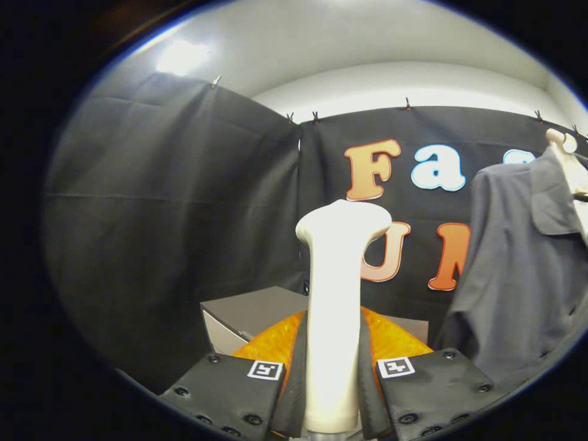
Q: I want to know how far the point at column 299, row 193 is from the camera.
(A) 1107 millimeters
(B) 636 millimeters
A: (A)
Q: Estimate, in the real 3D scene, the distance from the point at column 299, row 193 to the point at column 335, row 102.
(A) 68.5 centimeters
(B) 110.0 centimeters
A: (B)
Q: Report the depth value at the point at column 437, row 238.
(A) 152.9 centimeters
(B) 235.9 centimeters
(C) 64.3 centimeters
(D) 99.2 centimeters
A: (C)
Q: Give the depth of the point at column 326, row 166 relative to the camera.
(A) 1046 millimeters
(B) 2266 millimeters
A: (A)
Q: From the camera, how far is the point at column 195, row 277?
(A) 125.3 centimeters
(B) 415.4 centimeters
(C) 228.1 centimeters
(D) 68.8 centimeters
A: (D)
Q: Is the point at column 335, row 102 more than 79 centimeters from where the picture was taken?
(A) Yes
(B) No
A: (A)
